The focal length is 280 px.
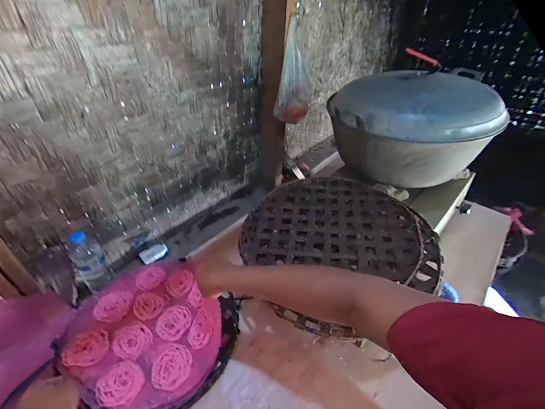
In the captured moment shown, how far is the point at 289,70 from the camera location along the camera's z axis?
886 millimetres

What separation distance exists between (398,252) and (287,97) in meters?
0.600

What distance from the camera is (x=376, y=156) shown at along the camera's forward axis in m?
0.703

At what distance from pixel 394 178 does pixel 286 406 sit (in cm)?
58.2

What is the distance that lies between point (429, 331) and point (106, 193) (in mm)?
779

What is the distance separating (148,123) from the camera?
29.33 inches

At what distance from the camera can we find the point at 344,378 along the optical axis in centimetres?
54.1

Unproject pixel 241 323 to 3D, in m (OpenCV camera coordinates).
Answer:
(-0.068, 0.266, 0.621)

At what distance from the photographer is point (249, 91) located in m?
0.968

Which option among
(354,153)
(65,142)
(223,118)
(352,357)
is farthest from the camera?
(223,118)

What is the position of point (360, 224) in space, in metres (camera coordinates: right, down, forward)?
(0.203, 0.046, 0.639)

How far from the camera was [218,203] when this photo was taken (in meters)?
1.101

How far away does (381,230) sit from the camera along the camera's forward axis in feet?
2.028

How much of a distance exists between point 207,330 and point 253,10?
0.894 m

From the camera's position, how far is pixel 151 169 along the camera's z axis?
2.674 ft

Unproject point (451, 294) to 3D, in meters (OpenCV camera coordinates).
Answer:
(0.378, 0.190, 0.587)

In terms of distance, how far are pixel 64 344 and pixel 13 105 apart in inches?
18.64

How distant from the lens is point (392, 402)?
1.639ft

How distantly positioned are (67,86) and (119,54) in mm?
133

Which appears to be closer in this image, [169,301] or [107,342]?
[107,342]

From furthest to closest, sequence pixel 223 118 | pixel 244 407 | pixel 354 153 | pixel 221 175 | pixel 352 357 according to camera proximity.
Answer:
pixel 221 175 → pixel 223 118 → pixel 354 153 → pixel 352 357 → pixel 244 407

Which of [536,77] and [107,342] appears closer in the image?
[107,342]

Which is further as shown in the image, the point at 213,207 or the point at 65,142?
the point at 213,207
